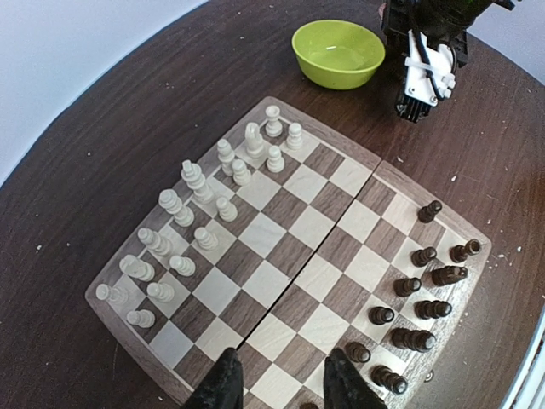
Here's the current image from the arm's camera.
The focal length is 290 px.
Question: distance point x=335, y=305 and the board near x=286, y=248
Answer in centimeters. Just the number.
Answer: 6.2

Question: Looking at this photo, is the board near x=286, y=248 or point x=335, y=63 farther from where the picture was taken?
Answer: point x=335, y=63

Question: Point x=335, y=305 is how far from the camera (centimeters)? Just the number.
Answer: 21.8

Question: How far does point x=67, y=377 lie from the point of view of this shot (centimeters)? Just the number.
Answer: 21.5

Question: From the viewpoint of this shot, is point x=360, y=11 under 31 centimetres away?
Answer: no

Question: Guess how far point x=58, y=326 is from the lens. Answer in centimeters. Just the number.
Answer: 23.5

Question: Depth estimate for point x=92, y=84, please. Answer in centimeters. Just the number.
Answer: 37.2

